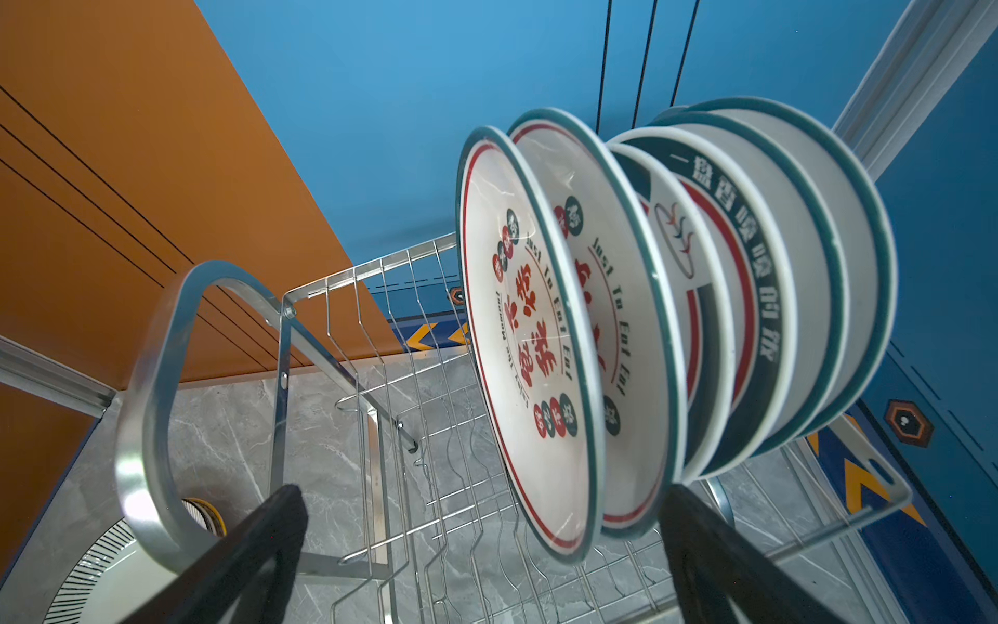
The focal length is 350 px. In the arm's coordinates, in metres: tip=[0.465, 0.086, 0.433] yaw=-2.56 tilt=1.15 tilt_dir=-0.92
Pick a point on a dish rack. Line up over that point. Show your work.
Dish rack: at (156, 431)
Spot straight below the gripper: (542, 584)
Offset right in the image ≈ -0.140 m
Offset up in the image ≈ 0.030 m
Image right, in the arm's axes = (cos(yaw), sin(yaw)) = (cos(-2.56), sin(-2.56)) = (-0.836, -0.549)
Image up, in the arm's axes = (-sin(yaw), cos(yaw)) = (0.549, -0.836)
Move = offset right · image right + offset up · image up = -0.140 · (-0.836, -0.549) + 0.030 · (0.549, -0.836) = (0.134, 0.052) m
Goal = tip + move = (0.465, 0.086) + (0.134, 0.052) = (0.599, 0.138) m
Length of the move = √(0.134² + 0.052²) = 0.144 m
Already lined up (within 0.02 m)? 0.144 ≥ 0.02, so no
